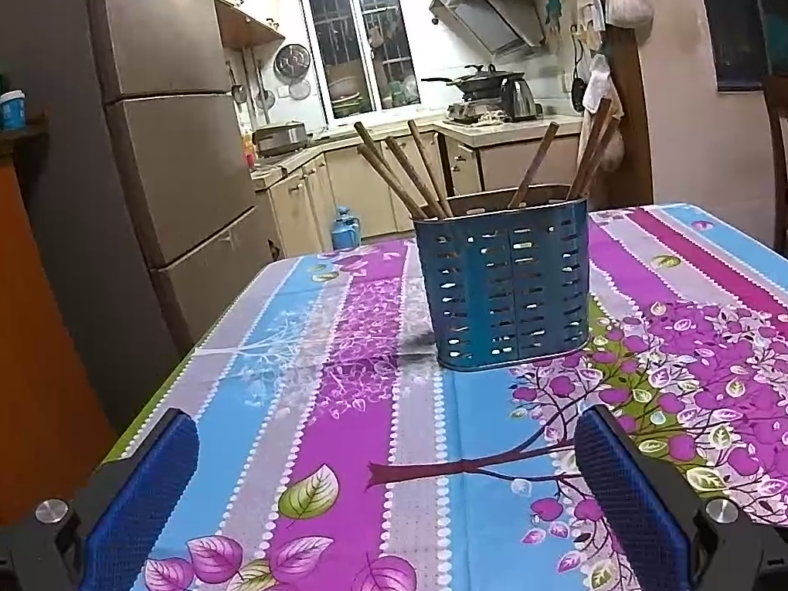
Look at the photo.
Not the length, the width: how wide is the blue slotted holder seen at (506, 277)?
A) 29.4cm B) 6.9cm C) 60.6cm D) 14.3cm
D) 14.3cm

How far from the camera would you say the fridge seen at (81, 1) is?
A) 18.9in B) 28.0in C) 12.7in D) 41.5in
B) 28.0in

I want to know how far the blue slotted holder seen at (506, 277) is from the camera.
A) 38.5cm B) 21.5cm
A) 38.5cm

